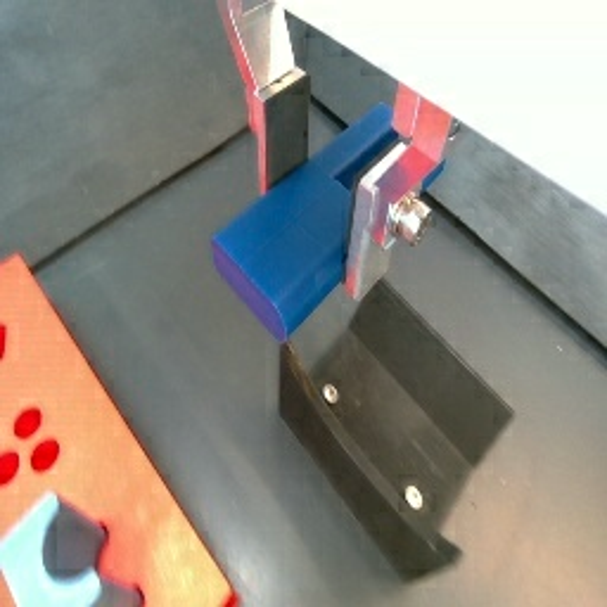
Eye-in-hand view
camera range to point (x=65, y=337): 236 mm
depth at point (x=233, y=126): 395 mm
lens-to-point (x=390, y=494) distance: 197 mm
point (x=326, y=506) or point (x=499, y=366) in front: point (x=326, y=506)
distance point (x=157, y=110) to point (x=499, y=366): 350 mm
